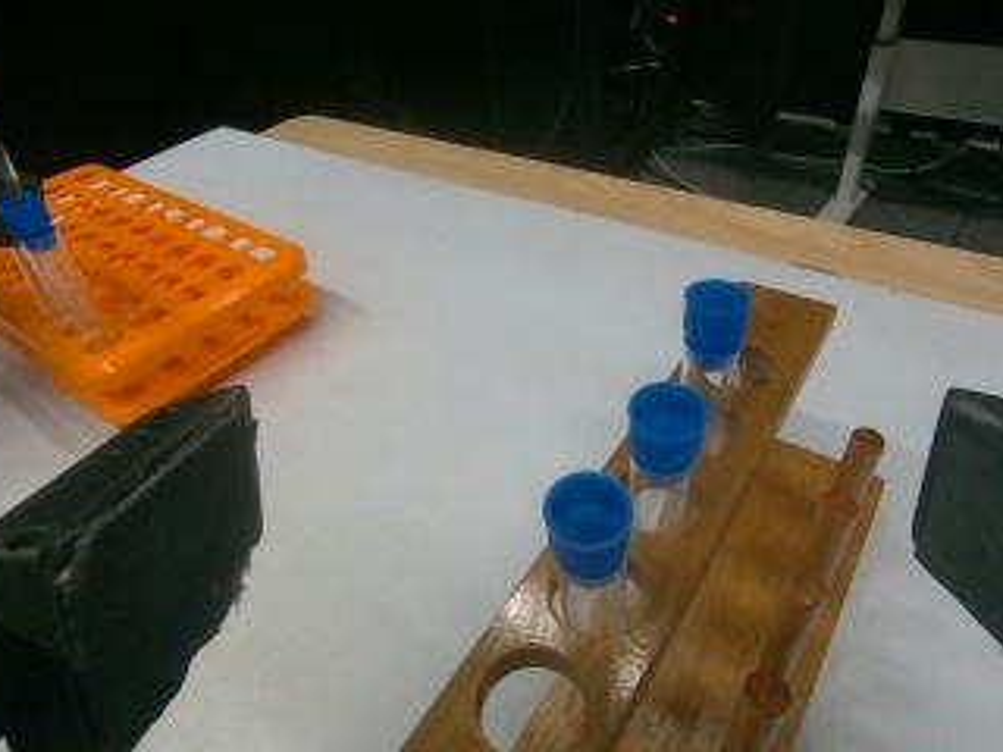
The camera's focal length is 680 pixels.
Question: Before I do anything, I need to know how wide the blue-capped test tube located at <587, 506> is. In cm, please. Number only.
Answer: 1.3

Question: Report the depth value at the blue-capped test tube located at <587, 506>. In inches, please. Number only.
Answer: 5.0

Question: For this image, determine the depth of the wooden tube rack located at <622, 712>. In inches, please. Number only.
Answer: 5.3

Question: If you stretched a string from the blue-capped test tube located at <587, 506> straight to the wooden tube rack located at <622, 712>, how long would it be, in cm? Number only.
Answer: 4.4

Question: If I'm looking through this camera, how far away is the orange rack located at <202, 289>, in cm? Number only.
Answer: 34.3

